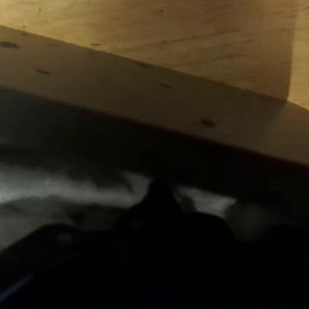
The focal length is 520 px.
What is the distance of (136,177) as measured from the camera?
157 millimetres

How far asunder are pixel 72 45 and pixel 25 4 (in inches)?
1.09

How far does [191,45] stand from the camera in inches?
9.08

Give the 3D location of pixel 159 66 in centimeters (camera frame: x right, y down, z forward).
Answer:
(0.2, -3.8, 23.1)

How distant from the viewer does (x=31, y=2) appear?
21.5cm

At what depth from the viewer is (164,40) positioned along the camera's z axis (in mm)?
228

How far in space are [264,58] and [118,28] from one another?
0.064 m

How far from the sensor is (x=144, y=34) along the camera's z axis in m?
0.226

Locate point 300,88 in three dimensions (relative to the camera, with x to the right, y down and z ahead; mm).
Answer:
(62, -29, 244)

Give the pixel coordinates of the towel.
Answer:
(6, 190)

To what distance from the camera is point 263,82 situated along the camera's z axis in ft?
0.789

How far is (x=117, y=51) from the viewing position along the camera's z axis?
22.7 cm

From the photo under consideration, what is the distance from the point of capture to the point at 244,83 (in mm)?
239
